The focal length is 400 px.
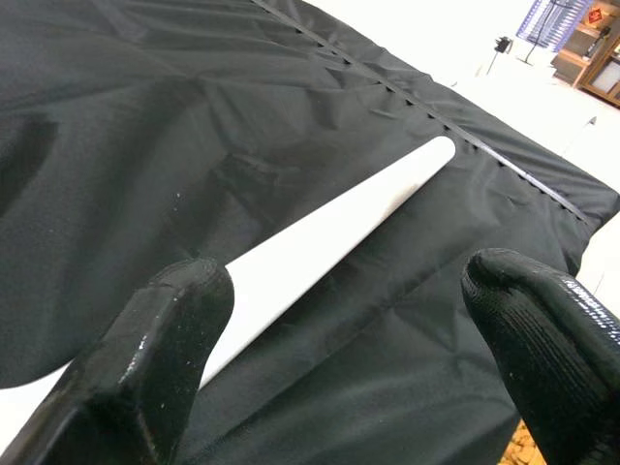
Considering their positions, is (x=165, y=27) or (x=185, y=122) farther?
(x=165, y=27)

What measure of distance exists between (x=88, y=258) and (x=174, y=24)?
0.345 metres

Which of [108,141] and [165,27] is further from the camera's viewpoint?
[165,27]

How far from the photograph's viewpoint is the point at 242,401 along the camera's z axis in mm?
165

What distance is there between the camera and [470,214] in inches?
12.86

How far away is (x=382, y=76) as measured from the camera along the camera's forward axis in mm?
503

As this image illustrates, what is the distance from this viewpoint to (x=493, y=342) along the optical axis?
0.087 meters

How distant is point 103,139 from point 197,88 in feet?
0.369

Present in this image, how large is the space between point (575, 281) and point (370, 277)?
6.45 inches

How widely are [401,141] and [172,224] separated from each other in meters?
0.252

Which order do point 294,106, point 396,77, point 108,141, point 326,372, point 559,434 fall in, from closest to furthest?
point 559,434, point 326,372, point 108,141, point 294,106, point 396,77

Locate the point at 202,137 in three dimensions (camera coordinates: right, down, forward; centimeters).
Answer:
(-8.1, -7.0, 29.1)

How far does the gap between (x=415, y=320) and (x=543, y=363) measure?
0.510 ft

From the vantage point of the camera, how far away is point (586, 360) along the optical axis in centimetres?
6.1

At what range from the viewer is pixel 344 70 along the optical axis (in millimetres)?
480

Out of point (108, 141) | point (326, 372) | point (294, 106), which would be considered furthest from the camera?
point (294, 106)

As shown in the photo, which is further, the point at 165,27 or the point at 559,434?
the point at 165,27

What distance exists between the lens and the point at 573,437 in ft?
0.210

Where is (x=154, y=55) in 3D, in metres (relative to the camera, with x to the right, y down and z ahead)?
(-0.147, -0.164, 0.365)

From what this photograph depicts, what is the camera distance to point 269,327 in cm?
19.4

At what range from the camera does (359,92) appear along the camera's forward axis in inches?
17.59

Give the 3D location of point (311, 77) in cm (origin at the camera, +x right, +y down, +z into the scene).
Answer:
(-0.1, -17.1, 43.5)

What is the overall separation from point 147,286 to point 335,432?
4.91 inches
